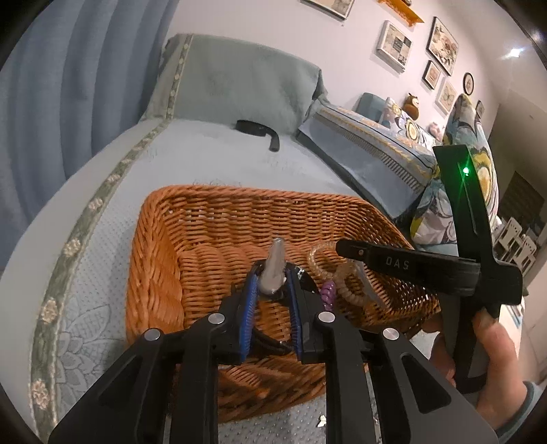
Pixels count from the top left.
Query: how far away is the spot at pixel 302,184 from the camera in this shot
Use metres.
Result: approx. 0.450 m
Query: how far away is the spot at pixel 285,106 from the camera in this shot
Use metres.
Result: approx. 0.906 m
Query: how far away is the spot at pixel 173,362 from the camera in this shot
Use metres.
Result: approx. 0.062 m
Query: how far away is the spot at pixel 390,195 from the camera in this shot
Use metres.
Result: approx. 0.496 m
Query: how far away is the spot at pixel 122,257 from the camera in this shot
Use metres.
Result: approx. 0.175 m
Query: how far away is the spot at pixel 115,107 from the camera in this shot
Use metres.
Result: approx. 0.446 m
